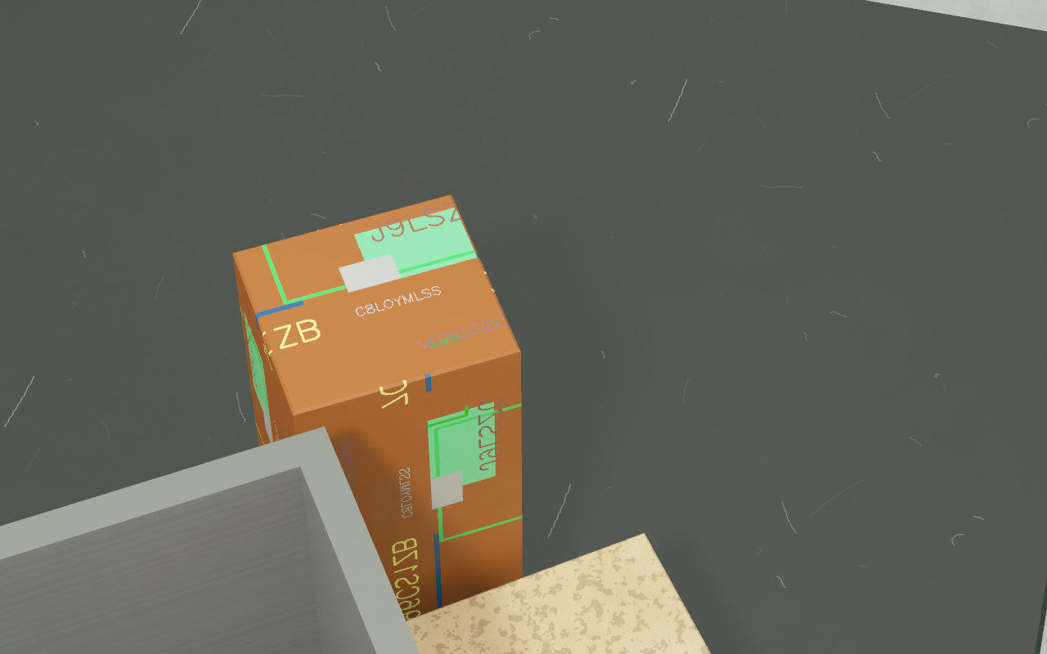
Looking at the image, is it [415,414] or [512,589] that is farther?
[512,589]

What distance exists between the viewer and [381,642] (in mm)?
745

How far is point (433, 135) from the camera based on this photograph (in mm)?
1156

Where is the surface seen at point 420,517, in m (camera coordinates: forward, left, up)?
(0.884, 0.033, -0.061)

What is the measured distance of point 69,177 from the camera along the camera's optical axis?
3.747 feet

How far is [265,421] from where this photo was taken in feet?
2.946

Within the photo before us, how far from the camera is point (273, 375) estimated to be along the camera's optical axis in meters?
0.840

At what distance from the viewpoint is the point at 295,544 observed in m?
0.810

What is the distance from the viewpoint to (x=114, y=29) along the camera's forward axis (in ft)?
3.920

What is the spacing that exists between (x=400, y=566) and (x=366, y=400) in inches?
3.72

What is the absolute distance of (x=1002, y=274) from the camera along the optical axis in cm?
110.9

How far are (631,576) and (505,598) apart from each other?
43 mm

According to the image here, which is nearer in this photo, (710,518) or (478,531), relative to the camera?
(478,531)

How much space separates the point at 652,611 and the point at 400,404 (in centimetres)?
13.3

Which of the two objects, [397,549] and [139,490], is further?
[397,549]

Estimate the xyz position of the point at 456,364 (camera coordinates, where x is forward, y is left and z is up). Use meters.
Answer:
(0.830, 0.020, -0.011)

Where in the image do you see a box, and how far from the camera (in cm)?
(397, 389), 82.7 cm

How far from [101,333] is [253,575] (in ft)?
0.984
